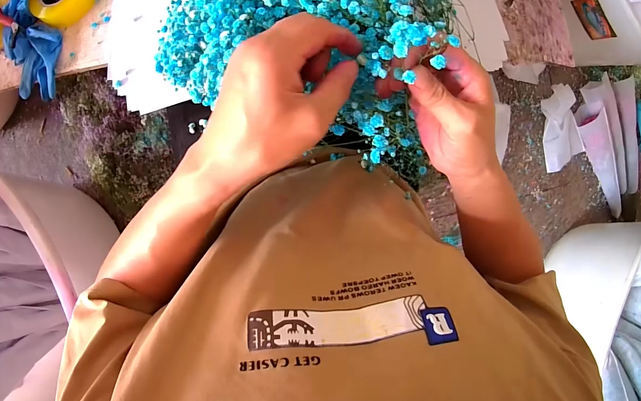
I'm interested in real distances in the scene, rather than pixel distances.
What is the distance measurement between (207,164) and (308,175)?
0.512ft

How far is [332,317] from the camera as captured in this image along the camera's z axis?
0.21 meters

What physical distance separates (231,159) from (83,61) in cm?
40.6

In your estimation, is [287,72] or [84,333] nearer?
[287,72]

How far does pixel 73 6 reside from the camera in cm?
34.7

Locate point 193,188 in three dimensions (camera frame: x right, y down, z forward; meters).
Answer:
(-0.086, -0.007, 0.219)

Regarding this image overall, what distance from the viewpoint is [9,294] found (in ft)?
1.78

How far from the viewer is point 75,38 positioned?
1.264ft

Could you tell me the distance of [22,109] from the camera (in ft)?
2.93

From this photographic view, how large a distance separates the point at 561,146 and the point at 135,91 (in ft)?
5.28

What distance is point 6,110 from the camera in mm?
856

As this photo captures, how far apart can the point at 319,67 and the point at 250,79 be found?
0.212 ft

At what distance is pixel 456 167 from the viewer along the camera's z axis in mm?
273

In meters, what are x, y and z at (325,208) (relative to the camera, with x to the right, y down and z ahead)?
(0.005, 0.007, 0.314)

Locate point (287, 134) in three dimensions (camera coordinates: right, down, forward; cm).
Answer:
(-1.9, -3.9, 19.8)

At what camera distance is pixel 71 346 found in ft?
0.73

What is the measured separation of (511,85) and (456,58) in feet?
4.24

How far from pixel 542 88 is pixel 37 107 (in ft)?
7.17

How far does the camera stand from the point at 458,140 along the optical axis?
0.24 metres
